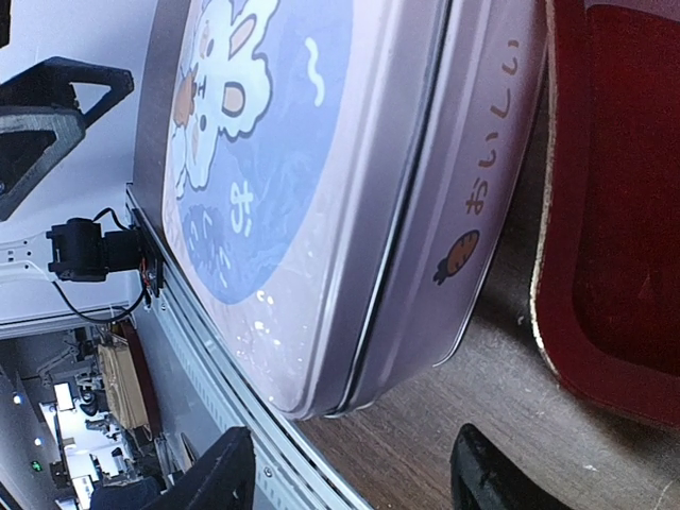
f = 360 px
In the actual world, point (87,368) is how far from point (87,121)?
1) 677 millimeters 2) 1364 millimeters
2) 1364 millimeters
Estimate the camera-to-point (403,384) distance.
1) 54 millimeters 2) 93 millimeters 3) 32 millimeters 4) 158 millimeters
4) 158 millimeters
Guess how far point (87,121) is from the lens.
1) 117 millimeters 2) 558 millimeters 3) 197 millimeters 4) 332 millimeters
3) 197 millimeters
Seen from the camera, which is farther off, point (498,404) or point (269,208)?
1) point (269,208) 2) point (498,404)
2) point (498,404)
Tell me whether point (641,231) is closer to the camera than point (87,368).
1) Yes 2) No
1) Yes
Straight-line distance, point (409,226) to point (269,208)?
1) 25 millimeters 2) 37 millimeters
2) 37 millimeters
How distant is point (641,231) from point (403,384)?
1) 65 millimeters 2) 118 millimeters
2) 118 millimeters
